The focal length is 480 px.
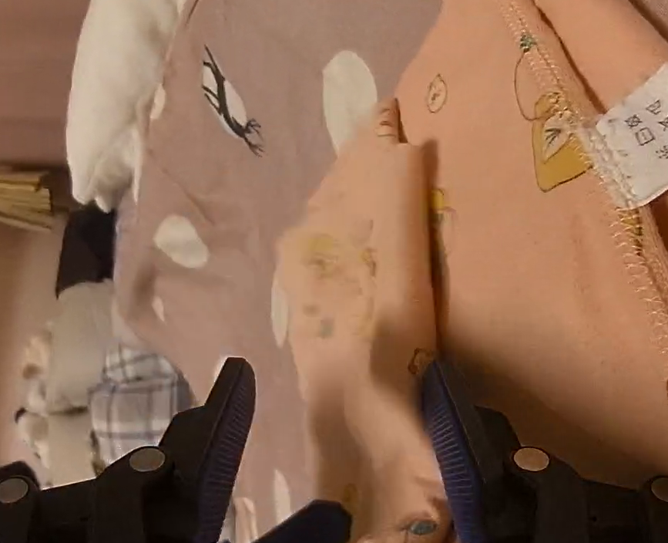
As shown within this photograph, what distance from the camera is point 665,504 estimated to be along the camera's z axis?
0.06 metres

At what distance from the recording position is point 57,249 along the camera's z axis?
1.63m

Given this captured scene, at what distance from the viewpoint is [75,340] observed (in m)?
1.31

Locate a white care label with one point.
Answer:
(657, 133)

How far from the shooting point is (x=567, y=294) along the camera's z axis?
95 millimetres

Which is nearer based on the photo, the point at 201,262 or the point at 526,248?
the point at 526,248

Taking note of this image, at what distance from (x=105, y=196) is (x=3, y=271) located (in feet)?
4.07

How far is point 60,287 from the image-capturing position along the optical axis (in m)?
1.42

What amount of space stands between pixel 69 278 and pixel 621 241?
1.63m

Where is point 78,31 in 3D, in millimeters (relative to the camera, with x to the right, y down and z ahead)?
(-727, -669, 1082)

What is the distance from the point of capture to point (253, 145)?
0.42 metres

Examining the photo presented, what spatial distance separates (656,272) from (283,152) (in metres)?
0.33

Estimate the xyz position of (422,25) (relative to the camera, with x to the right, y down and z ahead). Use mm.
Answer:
(37, -103, 178)

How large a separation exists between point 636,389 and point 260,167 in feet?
1.25

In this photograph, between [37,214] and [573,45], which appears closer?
[573,45]

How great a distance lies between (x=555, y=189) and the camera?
0.318 ft

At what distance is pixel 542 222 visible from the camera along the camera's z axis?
0.10m
